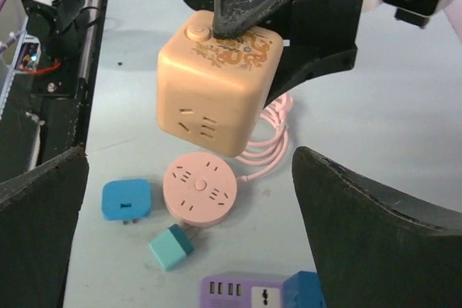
If you cut the photo vertically between the blue plug at <304, 288> and the beige cube socket at <220, 91>, would the beige cube socket at <220, 91> be on the left-hand piece? yes
Compared with the beige cube socket at <220, 91>, which side edge of the frame is the blue plug at <304, 288> farther from, left or right? left
In 'the beige cube socket at <220, 91> is ___ the camera than the blue plug at <304, 288>', which phrase, closer to or farther from, would make the sentence right? closer to
